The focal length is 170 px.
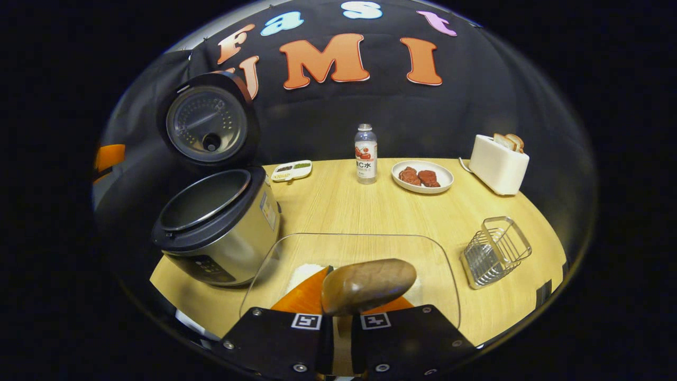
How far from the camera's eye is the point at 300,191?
1.758 feet

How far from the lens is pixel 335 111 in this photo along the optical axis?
631 mm

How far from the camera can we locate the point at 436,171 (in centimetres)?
51.8

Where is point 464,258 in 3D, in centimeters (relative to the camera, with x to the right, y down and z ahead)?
(22.3, 13.2, 22.1)

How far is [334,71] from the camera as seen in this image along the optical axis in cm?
50.8

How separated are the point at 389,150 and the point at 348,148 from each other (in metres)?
0.181

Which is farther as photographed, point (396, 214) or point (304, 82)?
point (304, 82)

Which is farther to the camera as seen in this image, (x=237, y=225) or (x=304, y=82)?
(x=304, y=82)

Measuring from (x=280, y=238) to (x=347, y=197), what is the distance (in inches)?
8.74

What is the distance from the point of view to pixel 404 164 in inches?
22.30

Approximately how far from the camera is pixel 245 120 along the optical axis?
9.37 inches

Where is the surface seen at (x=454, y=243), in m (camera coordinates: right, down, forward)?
(0.231, 0.113, 0.271)

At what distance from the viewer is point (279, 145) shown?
0.758m

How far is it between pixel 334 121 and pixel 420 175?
0.431 metres

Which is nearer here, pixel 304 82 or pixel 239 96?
pixel 239 96

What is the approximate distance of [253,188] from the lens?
241 mm

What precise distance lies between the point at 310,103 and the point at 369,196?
50.6 cm

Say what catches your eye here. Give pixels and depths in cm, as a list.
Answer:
- wooden spoon (367, 286): 6.8 cm
